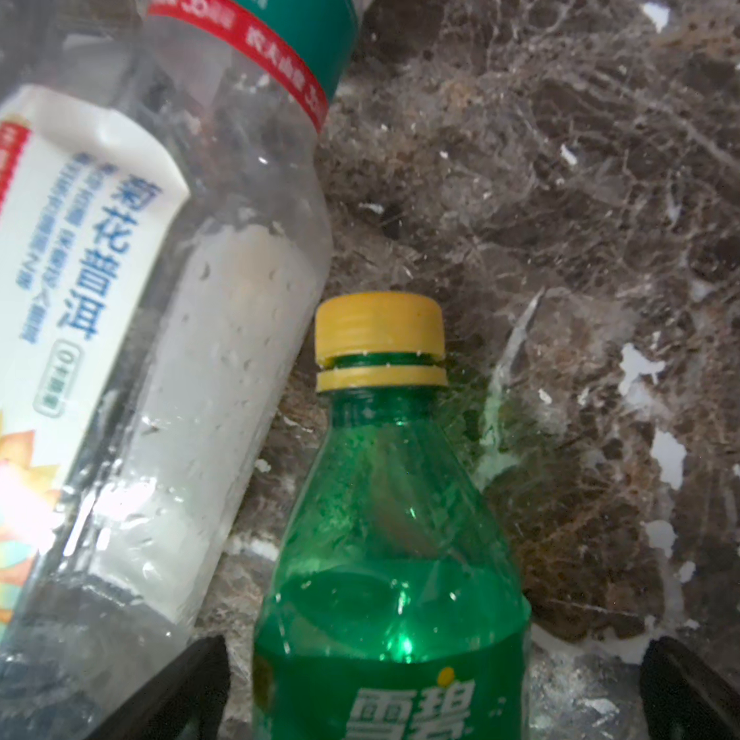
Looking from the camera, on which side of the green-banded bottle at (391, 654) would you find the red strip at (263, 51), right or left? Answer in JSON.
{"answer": "left"}
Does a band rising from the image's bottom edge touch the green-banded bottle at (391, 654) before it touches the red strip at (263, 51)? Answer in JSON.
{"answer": "yes"}
